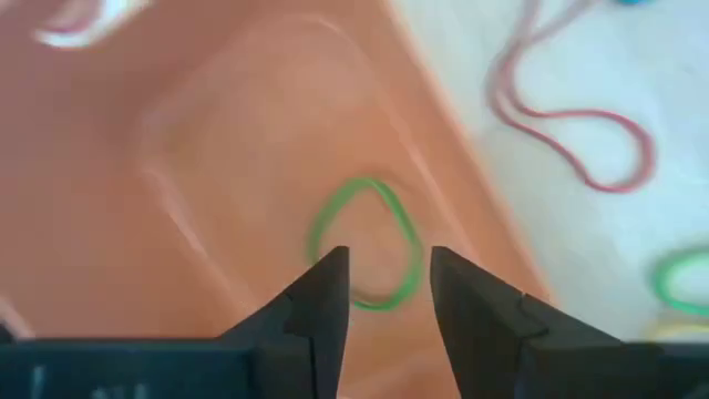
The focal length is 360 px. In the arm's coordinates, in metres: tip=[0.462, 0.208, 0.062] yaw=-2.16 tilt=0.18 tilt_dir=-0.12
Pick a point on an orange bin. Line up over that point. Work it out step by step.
Orange bin: pixel (191, 129)
Going straight down, the gripper lands at: (386, 211)
Error right in the image ≈ -0.089 m
Error up in the image ≈ 0.038 m
Image right, in the arm's axes = (cos(yaw), sin(yaw)) = (cos(-2.16), sin(-2.16)) = (-0.556, -0.831)
Image up, in the arm's axes = (-sin(yaw), cos(yaw)) = (0.831, -0.556)
Move = error right × image right + error up × image up = -0.089 × (-0.556, -0.831) + 0.038 × (0.831, -0.556) = (0.081, 0.053) m
New position = tip + move = (0.462, 0.208) + (0.081, 0.053) = (0.543, 0.261) m
Distance to move = √(0.081² + 0.053²) = 0.097 m
Already lined up (within 0.02 m)? 0.097 ≥ 0.02, so no
